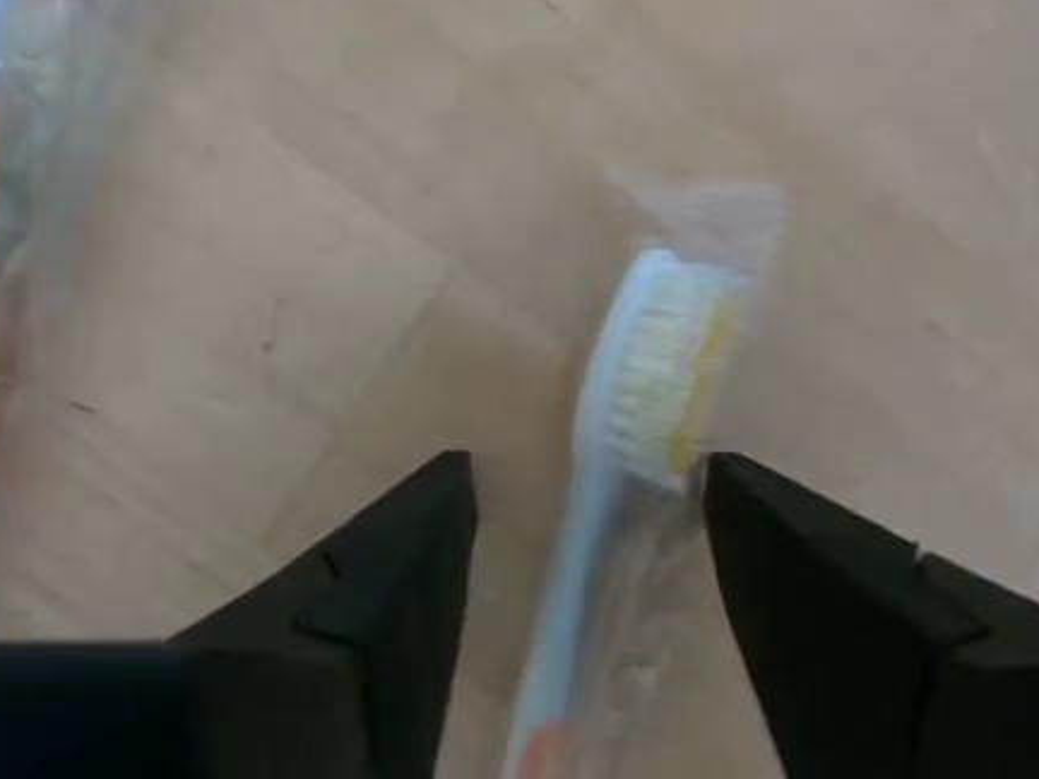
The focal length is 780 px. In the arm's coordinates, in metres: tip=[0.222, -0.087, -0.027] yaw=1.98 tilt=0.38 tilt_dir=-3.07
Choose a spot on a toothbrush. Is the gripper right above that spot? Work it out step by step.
Toothbrush: pixel (633, 455)
Where the gripper would land: (584, 483)
Error right in the image ≈ 0.002 m
Error up in the image ≈ 0.006 m
Image right, in the arm's axes = (cos(yaw), sin(yaw)) = (cos(1.98), sin(1.98)) = (-0.398, 0.917)
Image up, in the arm's axes = (-sin(yaw), cos(yaw)) = (-0.917, -0.398)
Move = error right · image right + error up · image up = 0.002 · (-0.398, 0.917) + 0.006 · (-0.917, -0.398) = (-0.006, -0.001) m
New position = tip + move = (0.222, -0.087) + (-0.006, -0.001) = (0.216, -0.088) m
Distance to move = √((-0.006)² + (-0.001)²) = 0.006 m
Lined up (within 0.02 m)? 0.006 < 0.02, so yes
